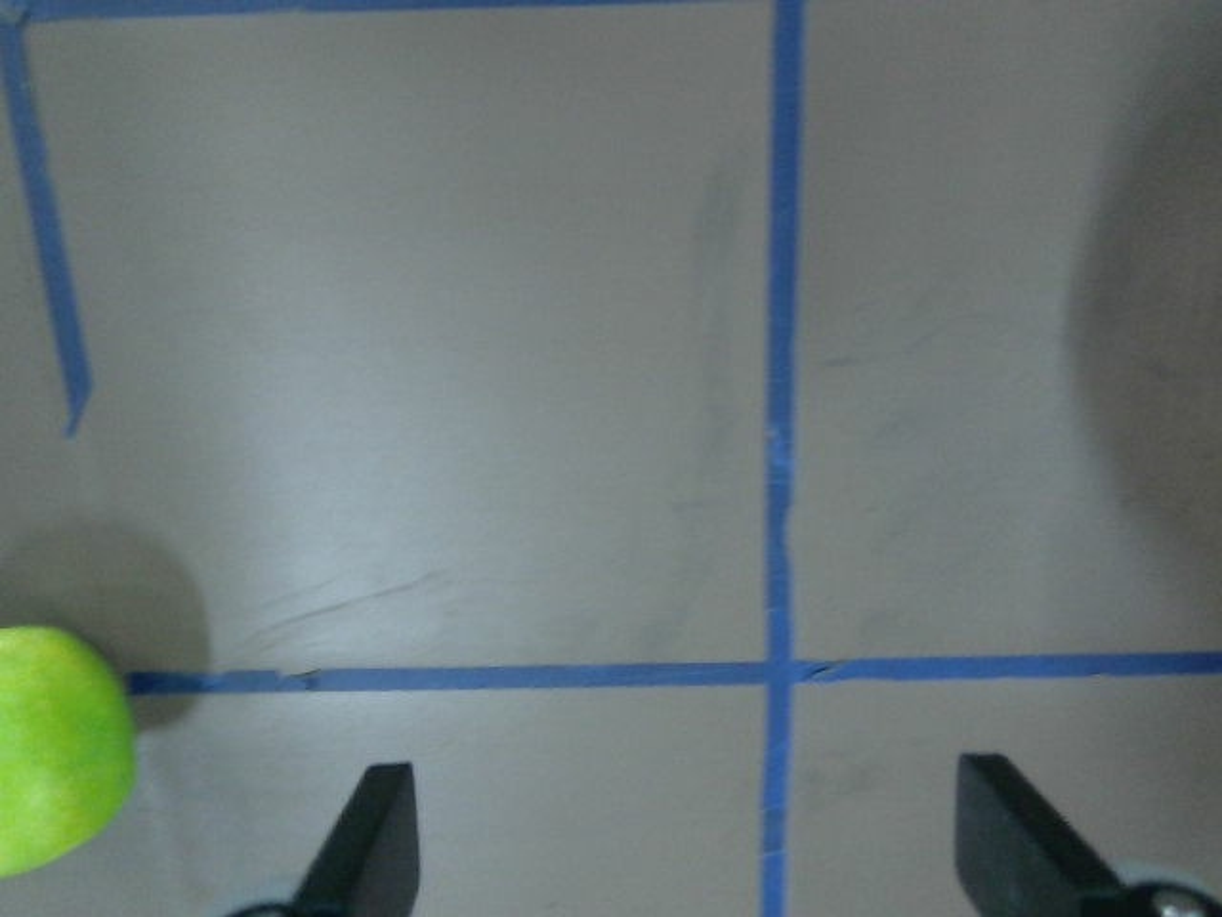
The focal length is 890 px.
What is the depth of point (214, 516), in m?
0.318
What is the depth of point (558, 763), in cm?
34.7
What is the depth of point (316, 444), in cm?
31.0
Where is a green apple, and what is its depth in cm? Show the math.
Location: (65, 715)
Endpoints: (67, 633), (67, 851)
Size in pixels = 851 - 633 = 218 px
True size ~ 7.2 cm
Distance = focal length * true size / size in pixels = 890 * 7.2 / 218 = 29.4 cm
